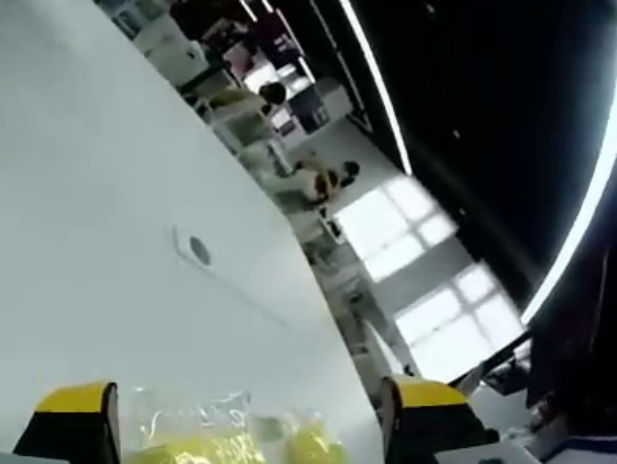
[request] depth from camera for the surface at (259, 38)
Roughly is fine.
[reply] 9 feet
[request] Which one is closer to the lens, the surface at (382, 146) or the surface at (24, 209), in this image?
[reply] The surface at (24, 209)
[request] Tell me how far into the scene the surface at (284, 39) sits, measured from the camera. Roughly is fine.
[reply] 10 feet
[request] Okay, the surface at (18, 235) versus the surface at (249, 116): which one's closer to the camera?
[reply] The surface at (18, 235)
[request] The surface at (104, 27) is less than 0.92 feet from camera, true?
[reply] No
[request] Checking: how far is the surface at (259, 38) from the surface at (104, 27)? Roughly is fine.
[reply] 9 feet
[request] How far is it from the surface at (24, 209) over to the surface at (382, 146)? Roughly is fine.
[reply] 22 feet
